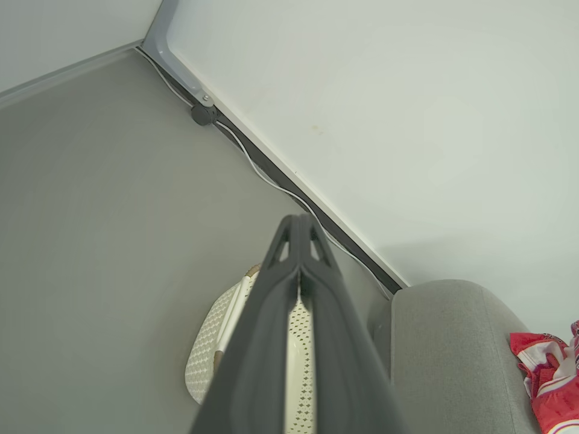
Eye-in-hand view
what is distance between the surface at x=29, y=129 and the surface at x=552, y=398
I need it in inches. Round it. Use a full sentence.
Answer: The vector from the surface at x=29, y=129 to the surface at x=552, y=398 has a length of 36 in.
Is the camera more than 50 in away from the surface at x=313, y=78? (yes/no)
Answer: no
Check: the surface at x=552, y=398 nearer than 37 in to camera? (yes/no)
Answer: yes
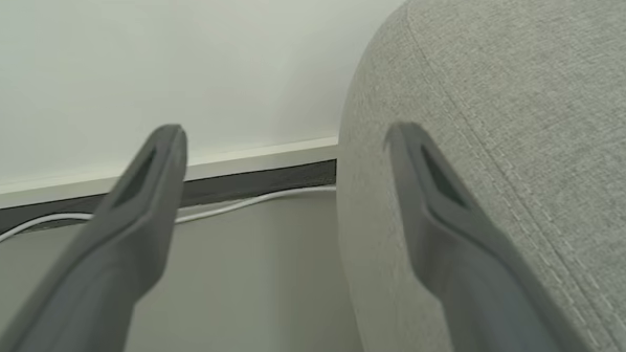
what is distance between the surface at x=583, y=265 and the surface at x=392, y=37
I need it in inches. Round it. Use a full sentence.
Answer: The vector from the surface at x=583, y=265 to the surface at x=392, y=37 has a length of 7 in.
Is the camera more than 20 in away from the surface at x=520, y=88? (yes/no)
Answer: no
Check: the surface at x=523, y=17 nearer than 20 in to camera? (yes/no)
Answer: yes
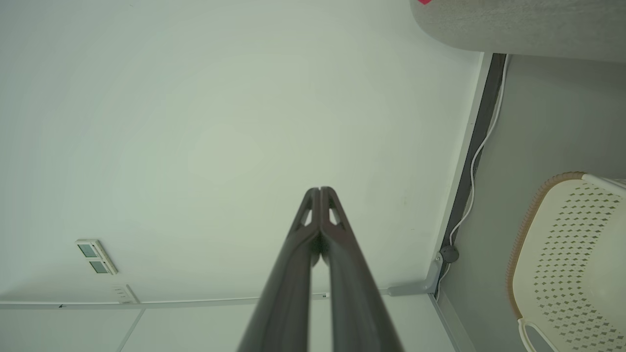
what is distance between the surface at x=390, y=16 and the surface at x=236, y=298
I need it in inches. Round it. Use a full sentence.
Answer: The vector from the surface at x=390, y=16 to the surface at x=236, y=298 has a length of 40 in.
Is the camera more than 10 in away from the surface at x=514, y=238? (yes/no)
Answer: yes
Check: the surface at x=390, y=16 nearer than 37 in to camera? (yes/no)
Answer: yes
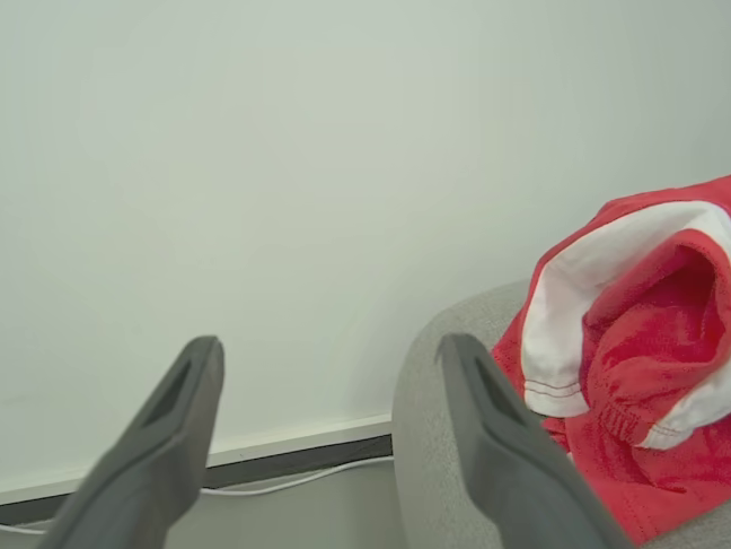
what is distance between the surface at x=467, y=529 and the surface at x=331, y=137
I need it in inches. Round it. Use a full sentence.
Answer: The vector from the surface at x=467, y=529 to the surface at x=331, y=137 has a length of 14 in.
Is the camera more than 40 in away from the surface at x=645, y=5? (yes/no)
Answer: no
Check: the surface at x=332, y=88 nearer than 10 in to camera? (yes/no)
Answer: no
